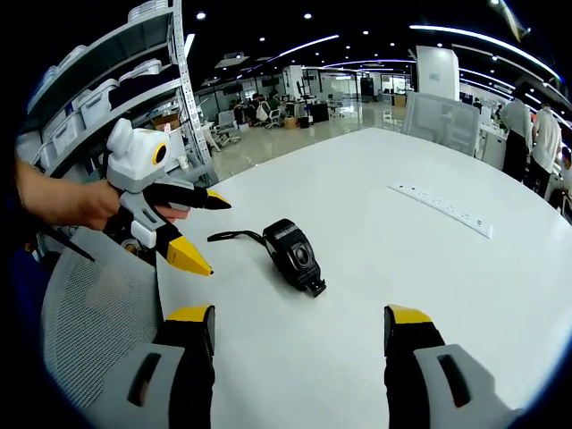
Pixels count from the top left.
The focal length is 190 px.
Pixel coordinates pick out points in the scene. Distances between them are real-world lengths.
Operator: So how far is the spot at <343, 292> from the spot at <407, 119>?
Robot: 1.035 m
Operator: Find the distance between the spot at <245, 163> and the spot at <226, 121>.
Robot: Estimated: 2.100 m.
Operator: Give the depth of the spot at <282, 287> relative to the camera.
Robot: Around 0.272 m.
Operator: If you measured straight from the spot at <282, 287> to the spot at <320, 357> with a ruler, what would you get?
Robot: roughly 0.120 m
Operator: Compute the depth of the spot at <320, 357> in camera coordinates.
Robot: Roughly 0.182 m from the viewpoint.
